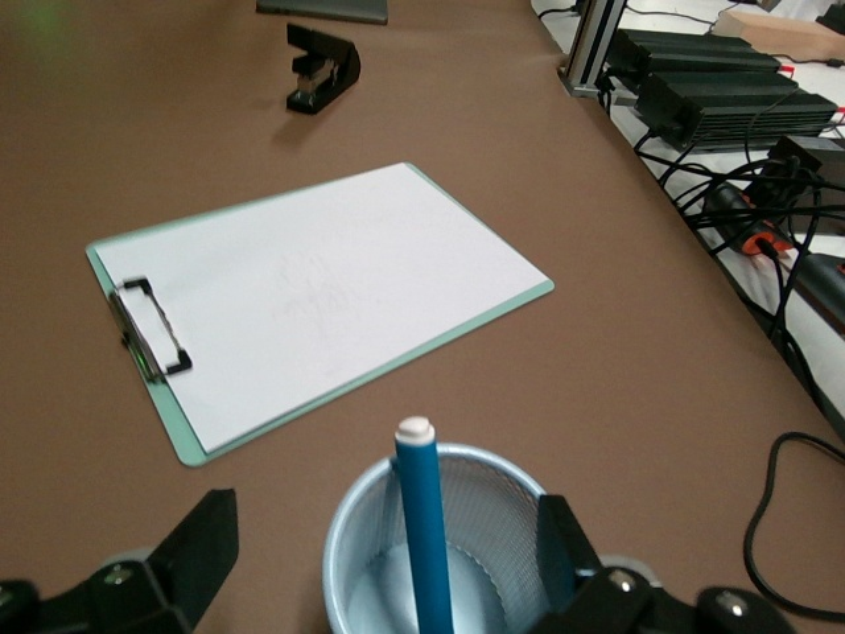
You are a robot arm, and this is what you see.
Q: As the gripper's camera sees it, which way, up or down, to aim at the blue marker at column 424, row 540?
A: down
Q: How far off is the blue marker at column 424, row 540 from whoever took this picture?
A: 0.188 meters
Q: Is the blue marker at column 424, row 540 left or right of the robot hand?
A: right
